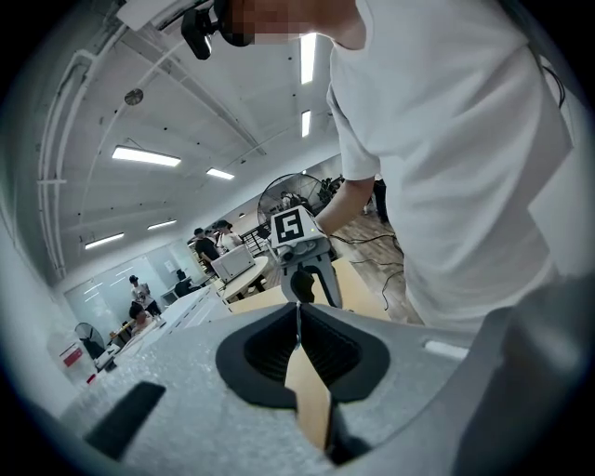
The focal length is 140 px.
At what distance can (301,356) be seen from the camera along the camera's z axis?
1.106 feet

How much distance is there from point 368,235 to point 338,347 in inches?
115.24

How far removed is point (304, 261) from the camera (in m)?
0.249

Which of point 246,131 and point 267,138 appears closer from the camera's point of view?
point 246,131

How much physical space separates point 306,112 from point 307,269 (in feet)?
11.705

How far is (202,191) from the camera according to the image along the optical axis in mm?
4771

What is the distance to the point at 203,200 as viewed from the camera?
15.828 feet

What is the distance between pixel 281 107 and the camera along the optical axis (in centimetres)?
277.8

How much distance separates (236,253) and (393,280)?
1.802m

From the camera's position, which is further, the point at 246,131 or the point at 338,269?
the point at 246,131

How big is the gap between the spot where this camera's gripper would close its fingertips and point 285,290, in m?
0.147

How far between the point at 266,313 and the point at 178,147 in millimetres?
4176

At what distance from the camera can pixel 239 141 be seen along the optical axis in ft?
11.630

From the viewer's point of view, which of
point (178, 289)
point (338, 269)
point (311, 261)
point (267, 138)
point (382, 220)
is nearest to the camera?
point (311, 261)

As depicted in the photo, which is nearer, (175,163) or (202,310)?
(202,310)

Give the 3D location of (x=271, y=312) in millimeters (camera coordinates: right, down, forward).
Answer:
(-17, 52, 84)

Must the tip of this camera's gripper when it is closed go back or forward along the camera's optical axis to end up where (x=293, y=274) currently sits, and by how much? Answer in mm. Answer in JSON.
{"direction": "forward", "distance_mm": 140}

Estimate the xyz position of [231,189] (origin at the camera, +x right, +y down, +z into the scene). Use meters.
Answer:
(-2.551, -1.716, 4.907)

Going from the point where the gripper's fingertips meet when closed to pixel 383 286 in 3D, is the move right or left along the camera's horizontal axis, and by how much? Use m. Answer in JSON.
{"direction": "right", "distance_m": 0.944}

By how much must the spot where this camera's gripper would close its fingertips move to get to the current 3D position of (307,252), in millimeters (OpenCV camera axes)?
(9, -21, 139)

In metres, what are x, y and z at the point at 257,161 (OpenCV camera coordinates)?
(-1.512, -2.757, 4.840)

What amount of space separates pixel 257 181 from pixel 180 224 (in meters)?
3.753

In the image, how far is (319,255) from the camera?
0.800 ft

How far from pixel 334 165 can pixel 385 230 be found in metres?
3.680

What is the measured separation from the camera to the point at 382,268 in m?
1.644

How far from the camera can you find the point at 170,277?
14.001ft

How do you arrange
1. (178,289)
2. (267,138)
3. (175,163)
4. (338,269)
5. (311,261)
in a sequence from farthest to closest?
(267,138), (175,163), (178,289), (338,269), (311,261)
